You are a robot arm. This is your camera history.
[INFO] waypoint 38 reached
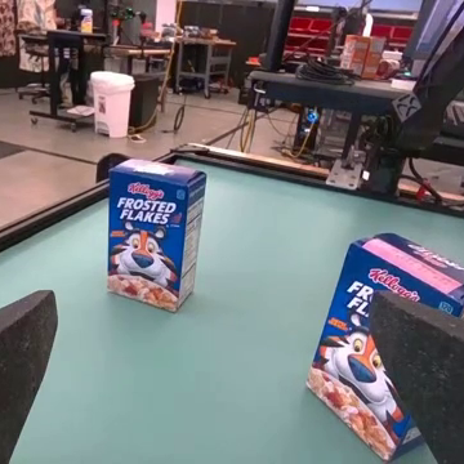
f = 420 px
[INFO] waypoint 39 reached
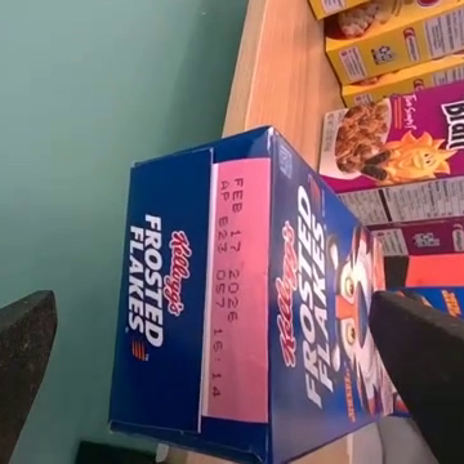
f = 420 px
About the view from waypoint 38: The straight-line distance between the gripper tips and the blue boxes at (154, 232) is 10 inches.
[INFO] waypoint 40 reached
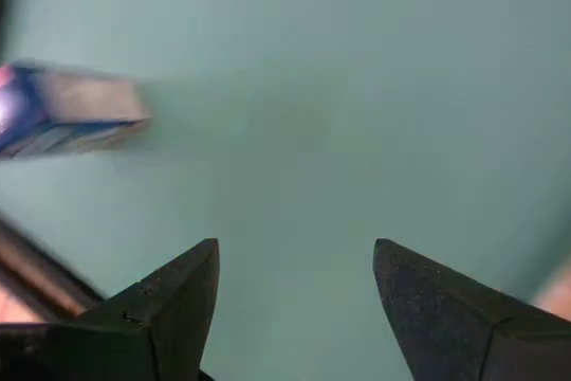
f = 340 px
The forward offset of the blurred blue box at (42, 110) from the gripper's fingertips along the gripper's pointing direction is 5 inches.
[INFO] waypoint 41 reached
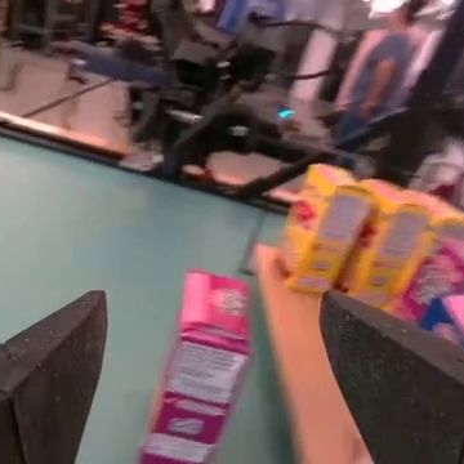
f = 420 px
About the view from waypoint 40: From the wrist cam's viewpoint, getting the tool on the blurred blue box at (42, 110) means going up.
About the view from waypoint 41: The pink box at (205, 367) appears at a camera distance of 9 inches.
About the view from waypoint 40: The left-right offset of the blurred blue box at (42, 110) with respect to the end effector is 6 inches to the left.
